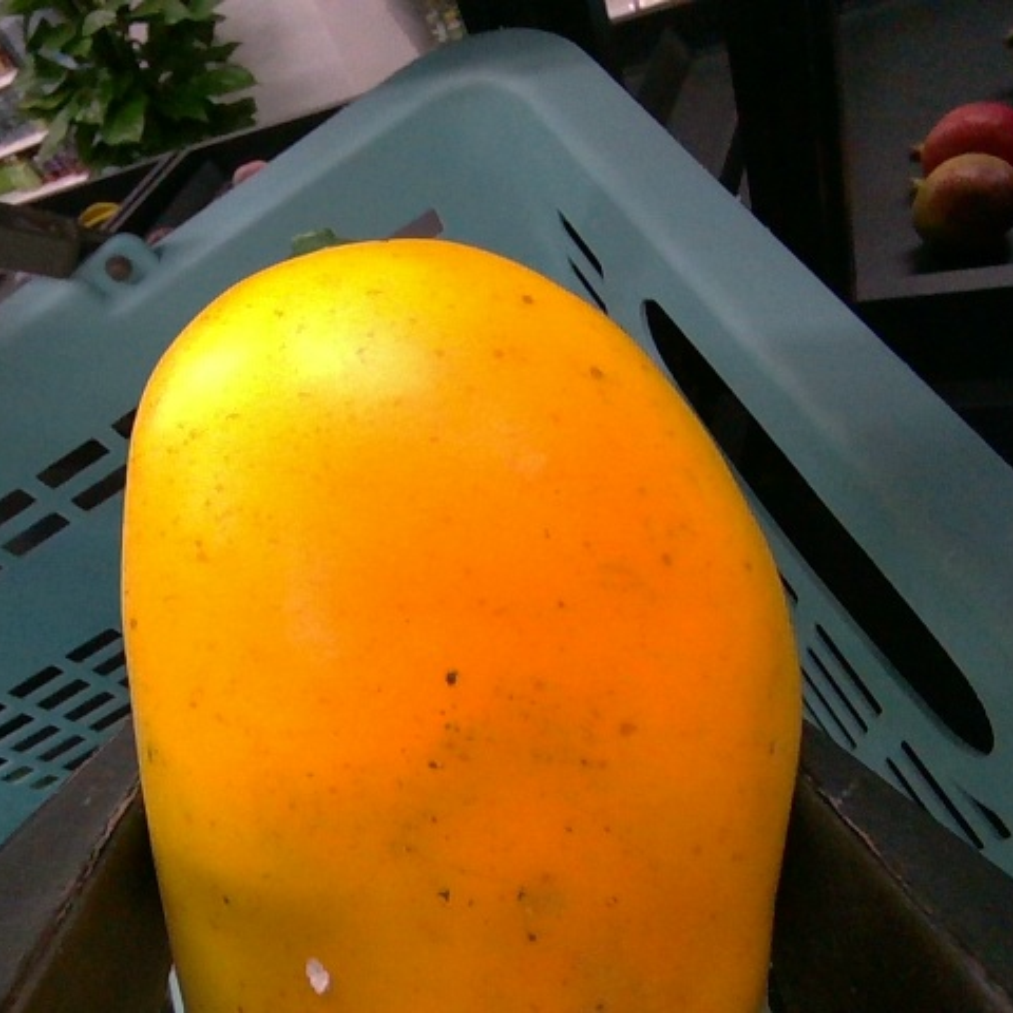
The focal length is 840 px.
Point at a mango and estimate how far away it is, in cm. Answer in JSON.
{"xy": [463, 663], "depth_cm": 6.1}
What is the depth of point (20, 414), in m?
0.239
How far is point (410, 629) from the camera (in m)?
0.061
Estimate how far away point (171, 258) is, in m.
0.227
